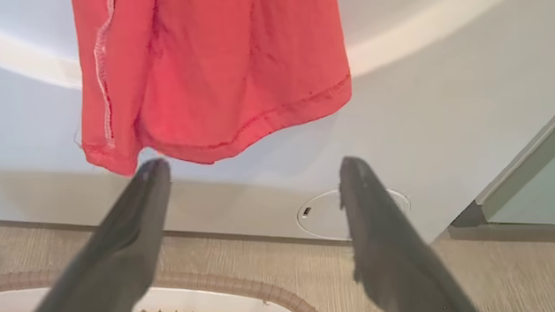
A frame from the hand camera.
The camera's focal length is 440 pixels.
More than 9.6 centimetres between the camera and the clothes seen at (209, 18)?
Yes.
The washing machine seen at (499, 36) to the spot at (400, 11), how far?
6 centimetres.
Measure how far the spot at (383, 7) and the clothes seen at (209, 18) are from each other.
11 centimetres.
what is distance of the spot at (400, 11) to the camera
26 centimetres.
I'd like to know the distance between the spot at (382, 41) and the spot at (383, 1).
3 centimetres.
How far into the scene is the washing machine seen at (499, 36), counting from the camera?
26 centimetres.
